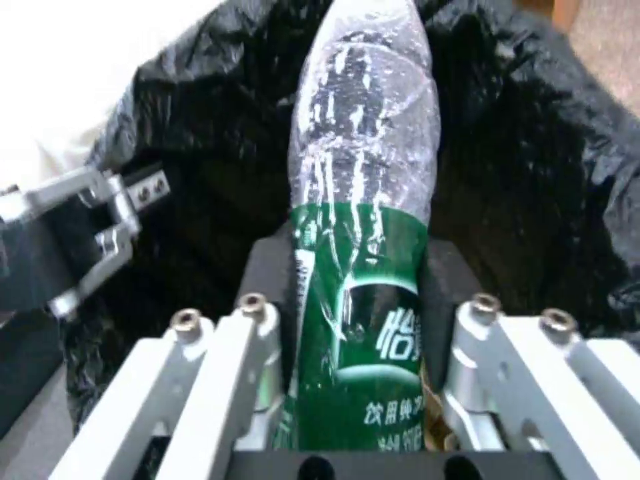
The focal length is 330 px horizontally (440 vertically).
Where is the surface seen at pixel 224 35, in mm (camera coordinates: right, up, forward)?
(-59, 95, 196)

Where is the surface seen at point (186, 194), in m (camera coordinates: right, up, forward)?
(-0.092, 0.025, 0.220)

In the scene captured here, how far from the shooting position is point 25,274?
0.410 ft

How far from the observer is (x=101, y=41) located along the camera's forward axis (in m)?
0.41

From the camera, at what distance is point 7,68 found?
0.35 meters

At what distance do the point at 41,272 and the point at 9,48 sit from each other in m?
0.36

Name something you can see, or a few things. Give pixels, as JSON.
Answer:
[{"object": "green label", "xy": [361, 293]}]

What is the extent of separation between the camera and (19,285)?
4.95 inches

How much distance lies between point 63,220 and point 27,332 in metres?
0.44

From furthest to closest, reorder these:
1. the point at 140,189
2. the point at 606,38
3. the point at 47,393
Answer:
the point at 606,38, the point at 47,393, the point at 140,189

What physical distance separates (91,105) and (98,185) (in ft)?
1.08

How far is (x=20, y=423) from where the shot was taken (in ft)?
1.57

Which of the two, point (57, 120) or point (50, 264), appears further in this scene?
point (57, 120)

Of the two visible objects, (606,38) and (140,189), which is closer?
(140,189)

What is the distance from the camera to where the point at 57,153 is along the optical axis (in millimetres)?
391

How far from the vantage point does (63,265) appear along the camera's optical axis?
0.439 ft

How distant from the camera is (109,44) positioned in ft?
1.37

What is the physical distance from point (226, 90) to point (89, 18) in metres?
0.33
